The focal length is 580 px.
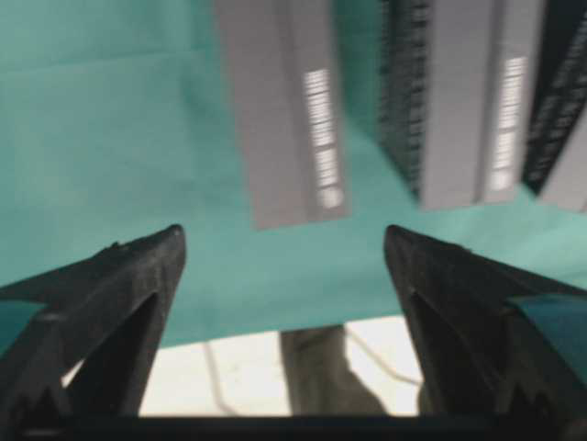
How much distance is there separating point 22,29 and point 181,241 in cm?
23.4

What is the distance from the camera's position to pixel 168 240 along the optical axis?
14.7 centimetres

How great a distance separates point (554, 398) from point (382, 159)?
328 millimetres

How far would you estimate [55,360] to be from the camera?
0.302 feet

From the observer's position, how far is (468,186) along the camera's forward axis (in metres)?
0.316

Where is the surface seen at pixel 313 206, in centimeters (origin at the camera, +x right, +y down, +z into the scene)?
(1.6, -0.5, 30.9)

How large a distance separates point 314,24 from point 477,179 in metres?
0.124

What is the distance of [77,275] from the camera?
0.117 m

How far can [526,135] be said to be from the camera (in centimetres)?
33.8

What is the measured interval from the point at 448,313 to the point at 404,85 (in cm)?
22.9

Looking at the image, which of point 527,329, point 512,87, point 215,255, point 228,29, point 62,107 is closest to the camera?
point 527,329

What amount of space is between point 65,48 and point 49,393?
0.945ft

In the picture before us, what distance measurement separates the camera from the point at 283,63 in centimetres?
27.0

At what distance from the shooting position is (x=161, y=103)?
36.0cm

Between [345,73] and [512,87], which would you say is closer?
[512,87]

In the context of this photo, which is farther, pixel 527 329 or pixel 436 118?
pixel 436 118

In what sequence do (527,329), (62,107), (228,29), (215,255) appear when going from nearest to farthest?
1. (527,329)
2. (228,29)
3. (62,107)
4. (215,255)

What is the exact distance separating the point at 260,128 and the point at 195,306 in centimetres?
19.7

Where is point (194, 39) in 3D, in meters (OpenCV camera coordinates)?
(-0.052, -0.104, 0.344)

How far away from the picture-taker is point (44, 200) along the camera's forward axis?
0.381m

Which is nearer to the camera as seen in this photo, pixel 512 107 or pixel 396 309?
pixel 512 107

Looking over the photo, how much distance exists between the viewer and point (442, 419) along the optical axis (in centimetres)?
8.2

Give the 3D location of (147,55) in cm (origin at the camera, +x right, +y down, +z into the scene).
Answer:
(-8.1, -9.5, 34.4)
